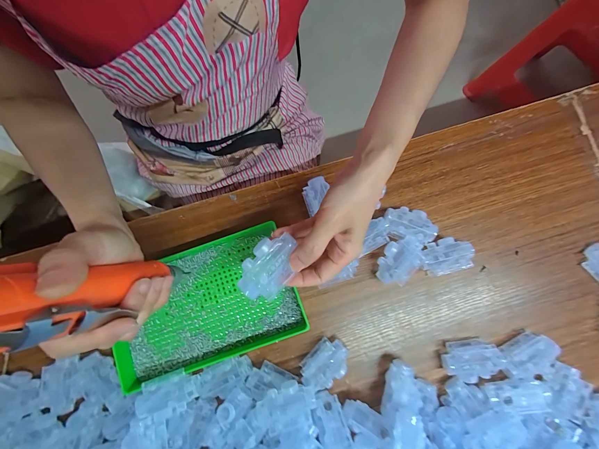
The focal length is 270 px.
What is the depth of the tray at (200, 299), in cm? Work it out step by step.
Edge pixels: (113, 356), (298, 291)
Physical size ≈ 26.1 cm
Size in pixels = √((298 - 113)² + (356 - 291)²) = 196 px
Depth = focal length × physical size / size in pixels = 270 × 26.1 / 196 = 36.0 cm
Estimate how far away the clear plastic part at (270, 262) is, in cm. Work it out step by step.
Edge pixels: (293, 237), (246, 296)
Physical size ≈ 7.3 cm
Size in pixels = √((293 - 246)² + (296 - 237)²) = 75 px
Depth = focal length × physical size / size in pixels = 270 × 7.3 / 75 = 26.3 cm
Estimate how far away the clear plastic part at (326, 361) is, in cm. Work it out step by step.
Edge pixels: (323, 337), (323, 389)
Physical size ≈ 7.0 cm
Size in pixels = 389 - 337 = 52 px
Depth = focal length × physical size / size in pixels = 270 × 7.0 / 52 = 36.3 cm
